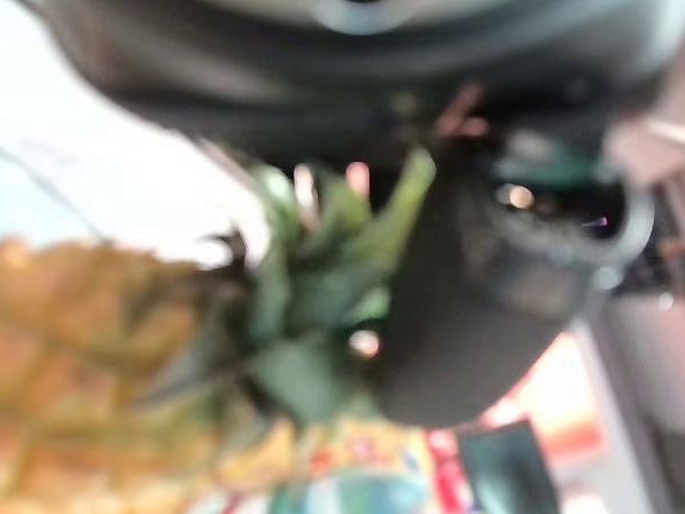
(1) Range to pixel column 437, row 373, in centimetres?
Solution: Approximately 6.1 centimetres.
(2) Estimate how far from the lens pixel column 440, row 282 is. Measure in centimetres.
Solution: Approximately 5.2 centimetres.
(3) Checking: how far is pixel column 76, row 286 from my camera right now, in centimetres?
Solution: 7.4 centimetres or so.
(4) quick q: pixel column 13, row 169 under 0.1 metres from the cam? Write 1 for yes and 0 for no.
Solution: 0
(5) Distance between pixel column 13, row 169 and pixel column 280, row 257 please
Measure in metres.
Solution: ~0.205 metres
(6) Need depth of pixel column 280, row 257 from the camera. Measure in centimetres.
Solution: That's 7.5 centimetres.
